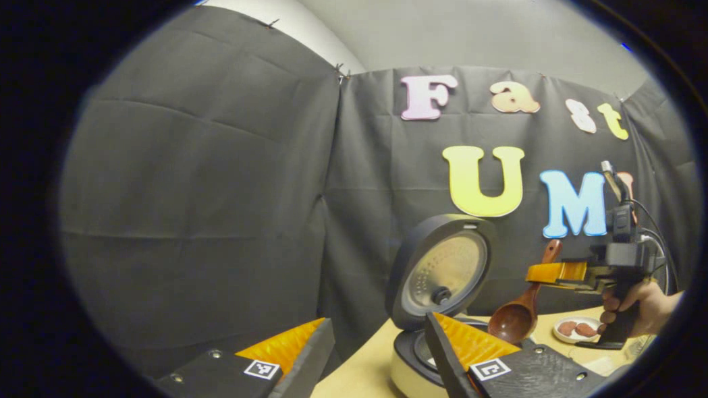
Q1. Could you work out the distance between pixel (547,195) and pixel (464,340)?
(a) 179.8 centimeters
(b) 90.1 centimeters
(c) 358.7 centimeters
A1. (b) 90.1 centimeters

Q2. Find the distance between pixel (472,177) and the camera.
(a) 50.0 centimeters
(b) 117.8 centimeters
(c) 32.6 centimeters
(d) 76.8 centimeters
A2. (d) 76.8 centimeters

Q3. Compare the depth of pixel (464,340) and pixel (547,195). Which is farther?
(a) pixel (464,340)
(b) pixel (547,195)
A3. (b) pixel (547,195)

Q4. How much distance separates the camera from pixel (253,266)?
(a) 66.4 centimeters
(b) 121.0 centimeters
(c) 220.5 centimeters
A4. (a) 66.4 centimeters

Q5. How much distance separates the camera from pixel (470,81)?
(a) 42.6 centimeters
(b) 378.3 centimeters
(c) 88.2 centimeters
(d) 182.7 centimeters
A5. (c) 88.2 centimeters

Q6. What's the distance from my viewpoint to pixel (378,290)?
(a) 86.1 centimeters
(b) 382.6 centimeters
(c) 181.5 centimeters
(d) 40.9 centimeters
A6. (a) 86.1 centimeters

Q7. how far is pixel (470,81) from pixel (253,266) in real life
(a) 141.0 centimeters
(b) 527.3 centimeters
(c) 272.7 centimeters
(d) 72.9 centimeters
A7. (a) 141.0 centimeters

